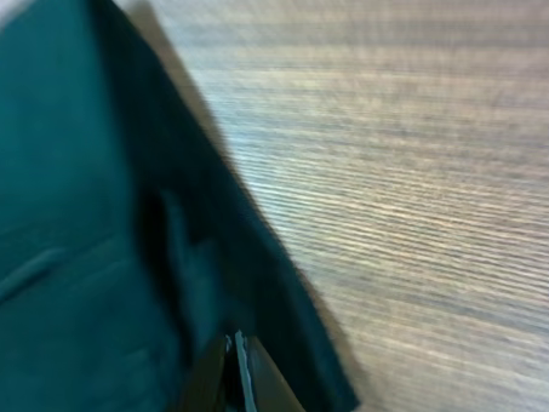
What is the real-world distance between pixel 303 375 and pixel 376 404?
0.025 m

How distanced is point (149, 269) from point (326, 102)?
103mm

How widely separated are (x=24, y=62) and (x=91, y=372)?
0.567ft

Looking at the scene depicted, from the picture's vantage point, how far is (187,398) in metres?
0.060

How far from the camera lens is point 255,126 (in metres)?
0.176

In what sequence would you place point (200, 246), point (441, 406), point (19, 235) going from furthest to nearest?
point (19, 235)
point (200, 246)
point (441, 406)

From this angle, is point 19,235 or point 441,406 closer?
point 441,406

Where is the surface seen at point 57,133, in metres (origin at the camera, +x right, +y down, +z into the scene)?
(-0.112, -0.037, 0.192)

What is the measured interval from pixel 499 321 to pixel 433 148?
0.063 m

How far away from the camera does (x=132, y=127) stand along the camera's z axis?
0.584 ft

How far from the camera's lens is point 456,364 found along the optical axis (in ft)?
0.434

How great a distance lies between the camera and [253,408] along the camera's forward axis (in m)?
0.060

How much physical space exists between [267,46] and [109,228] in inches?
4.40

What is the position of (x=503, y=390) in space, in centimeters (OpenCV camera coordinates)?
(7.0, 5.7, 12.7)

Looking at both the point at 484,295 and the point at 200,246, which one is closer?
the point at 484,295

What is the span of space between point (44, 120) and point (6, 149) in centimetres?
2.9

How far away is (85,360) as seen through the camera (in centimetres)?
15.8

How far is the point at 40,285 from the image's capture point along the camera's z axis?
0.568 feet

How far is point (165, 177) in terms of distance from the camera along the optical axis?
6.61 inches

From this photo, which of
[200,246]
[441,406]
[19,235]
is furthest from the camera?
[19,235]

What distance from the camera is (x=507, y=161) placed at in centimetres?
14.6

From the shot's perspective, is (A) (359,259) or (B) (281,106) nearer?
(A) (359,259)

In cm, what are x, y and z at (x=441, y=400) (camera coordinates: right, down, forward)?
(5.3, 6.2, 13.0)
